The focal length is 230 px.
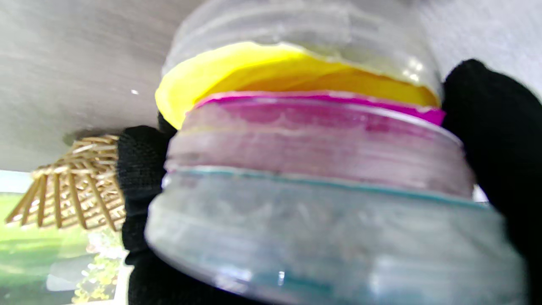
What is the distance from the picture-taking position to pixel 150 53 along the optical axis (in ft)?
0.320

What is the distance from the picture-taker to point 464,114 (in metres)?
0.062

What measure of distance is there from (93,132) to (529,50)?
274mm

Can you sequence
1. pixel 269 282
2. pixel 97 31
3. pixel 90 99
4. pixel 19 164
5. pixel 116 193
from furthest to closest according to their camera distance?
pixel 19 164
pixel 116 193
pixel 90 99
pixel 97 31
pixel 269 282

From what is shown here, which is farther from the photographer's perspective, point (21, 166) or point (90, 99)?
point (21, 166)

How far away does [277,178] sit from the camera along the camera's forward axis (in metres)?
0.049

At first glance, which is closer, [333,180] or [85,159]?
[333,180]

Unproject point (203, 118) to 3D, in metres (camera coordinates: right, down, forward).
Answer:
(-0.020, -0.009, 0.062)

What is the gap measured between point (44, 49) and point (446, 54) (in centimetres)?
16.9

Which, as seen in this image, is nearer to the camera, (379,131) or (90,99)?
(379,131)

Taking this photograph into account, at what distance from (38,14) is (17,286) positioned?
514 mm

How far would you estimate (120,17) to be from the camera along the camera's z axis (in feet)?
0.264

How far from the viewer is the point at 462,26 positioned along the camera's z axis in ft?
0.268

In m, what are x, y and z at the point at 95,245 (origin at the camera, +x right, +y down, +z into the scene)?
(-0.342, 0.179, 0.432)

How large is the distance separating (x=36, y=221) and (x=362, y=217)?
208mm

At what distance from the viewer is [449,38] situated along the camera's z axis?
87 millimetres

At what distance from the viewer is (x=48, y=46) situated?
94 mm

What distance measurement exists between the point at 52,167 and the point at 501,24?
0.274m

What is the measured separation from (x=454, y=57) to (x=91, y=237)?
579 mm

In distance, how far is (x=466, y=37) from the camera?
0.283 ft

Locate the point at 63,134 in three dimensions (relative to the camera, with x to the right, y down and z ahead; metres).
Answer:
(-0.184, -0.013, 0.197)

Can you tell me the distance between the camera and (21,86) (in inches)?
4.85

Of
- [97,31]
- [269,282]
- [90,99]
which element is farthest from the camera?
[90,99]
